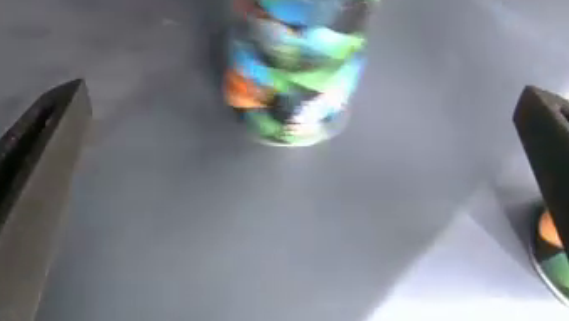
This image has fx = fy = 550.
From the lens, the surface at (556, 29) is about 37 cm away.
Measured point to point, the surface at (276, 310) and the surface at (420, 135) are 13 cm apart.
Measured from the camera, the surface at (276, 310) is 25 cm away.
